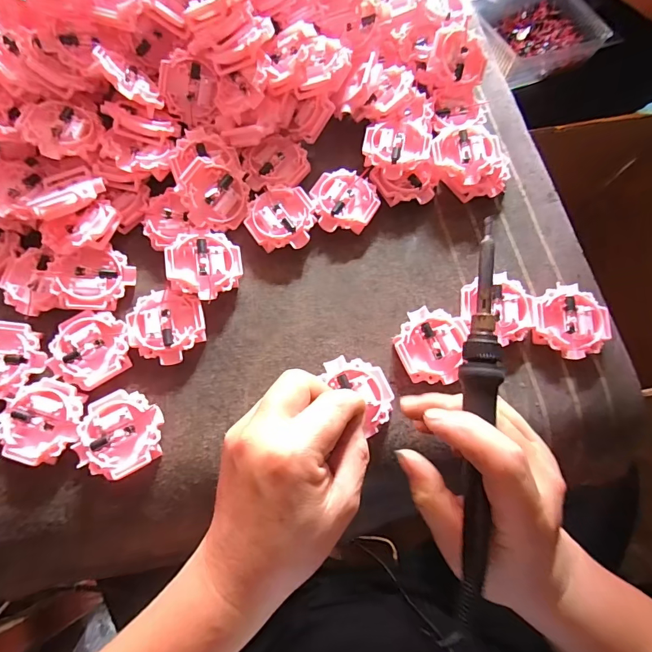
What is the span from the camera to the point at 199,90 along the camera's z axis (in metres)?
0.326

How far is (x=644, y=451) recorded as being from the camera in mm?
915

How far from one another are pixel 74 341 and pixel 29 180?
13.5 centimetres

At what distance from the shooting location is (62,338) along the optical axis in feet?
0.915

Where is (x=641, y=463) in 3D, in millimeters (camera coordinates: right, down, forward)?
(723, 316, 921)

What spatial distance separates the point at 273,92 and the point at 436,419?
278 millimetres

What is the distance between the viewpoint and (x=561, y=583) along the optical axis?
0.743 ft

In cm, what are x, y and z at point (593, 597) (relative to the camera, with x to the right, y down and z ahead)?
(16.2, 16.4, 24.3)

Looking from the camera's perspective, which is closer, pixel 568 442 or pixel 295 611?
pixel 568 442

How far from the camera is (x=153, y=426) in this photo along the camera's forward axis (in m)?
0.264

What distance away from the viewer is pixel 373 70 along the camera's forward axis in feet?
1.087

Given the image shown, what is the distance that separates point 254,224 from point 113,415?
0.167m

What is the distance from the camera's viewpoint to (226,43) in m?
0.297

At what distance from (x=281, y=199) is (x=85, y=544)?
278 millimetres

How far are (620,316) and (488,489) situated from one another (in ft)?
2.551

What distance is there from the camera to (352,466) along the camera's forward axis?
0.753 feet

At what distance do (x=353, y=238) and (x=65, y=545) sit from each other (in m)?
0.295

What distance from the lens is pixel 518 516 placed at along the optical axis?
189 mm

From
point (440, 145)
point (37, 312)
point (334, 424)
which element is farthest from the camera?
point (440, 145)

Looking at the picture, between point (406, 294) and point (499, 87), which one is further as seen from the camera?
point (499, 87)

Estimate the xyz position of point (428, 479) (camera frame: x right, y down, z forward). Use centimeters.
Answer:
(5.8, 8.6, 22.6)

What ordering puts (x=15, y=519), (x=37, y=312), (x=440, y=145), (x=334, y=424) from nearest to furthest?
(x=334, y=424) → (x=15, y=519) → (x=37, y=312) → (x=440, y=145)

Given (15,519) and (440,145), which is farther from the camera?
(440,145)
